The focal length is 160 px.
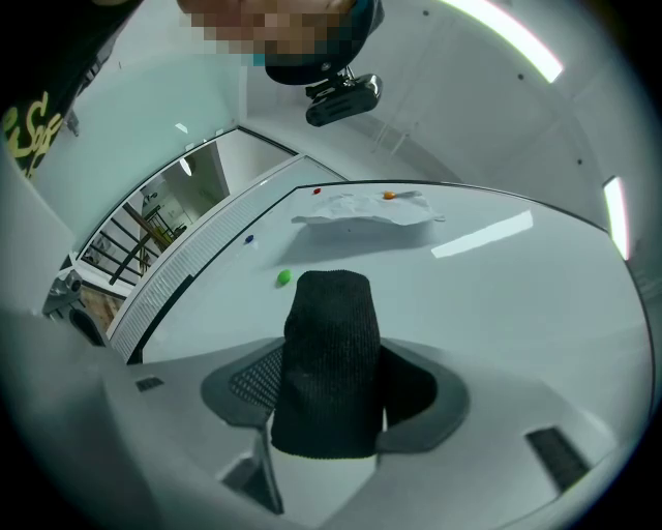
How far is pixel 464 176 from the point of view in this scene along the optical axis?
1.474 metres

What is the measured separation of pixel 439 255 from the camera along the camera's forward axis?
0.198 m

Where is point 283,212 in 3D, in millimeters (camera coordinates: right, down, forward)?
(-158, -166, 487)

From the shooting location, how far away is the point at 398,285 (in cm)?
19.0

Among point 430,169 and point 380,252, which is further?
point 430,169

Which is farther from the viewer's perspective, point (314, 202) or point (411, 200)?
point (314, 202)

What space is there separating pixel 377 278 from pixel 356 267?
39mm

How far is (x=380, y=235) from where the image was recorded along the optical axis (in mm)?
264

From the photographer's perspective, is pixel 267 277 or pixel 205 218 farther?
pixel 205 218

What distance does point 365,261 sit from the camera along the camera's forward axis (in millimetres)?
236

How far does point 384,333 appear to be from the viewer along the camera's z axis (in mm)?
157

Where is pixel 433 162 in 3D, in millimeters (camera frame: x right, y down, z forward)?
(1281, -1269, 1550)

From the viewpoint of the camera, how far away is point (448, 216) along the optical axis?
24.1 cm

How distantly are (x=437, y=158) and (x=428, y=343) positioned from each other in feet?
7.497

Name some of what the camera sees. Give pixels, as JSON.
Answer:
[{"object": "crumpled paper", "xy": [362, 212]}]

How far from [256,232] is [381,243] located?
39.0 cm

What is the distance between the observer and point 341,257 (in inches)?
10.15

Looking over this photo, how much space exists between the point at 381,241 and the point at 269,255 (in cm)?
24.0
